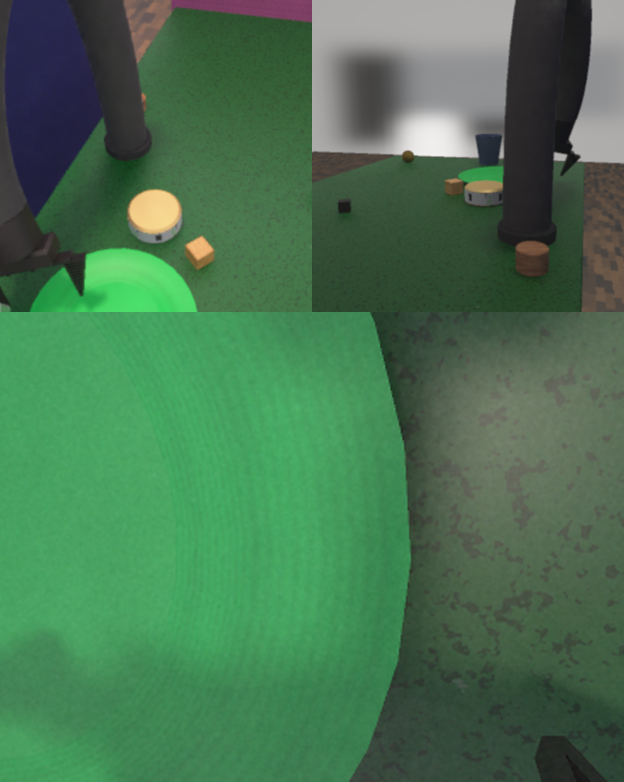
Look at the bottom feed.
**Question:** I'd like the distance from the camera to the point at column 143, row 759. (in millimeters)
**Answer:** 144

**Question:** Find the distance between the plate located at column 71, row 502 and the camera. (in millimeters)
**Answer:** 131

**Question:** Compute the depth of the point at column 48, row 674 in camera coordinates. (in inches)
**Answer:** 5.8

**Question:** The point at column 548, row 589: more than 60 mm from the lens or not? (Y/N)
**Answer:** Y

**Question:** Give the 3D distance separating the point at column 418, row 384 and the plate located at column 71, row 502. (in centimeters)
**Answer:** 7.6

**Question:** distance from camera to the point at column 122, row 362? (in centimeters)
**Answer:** 11.9

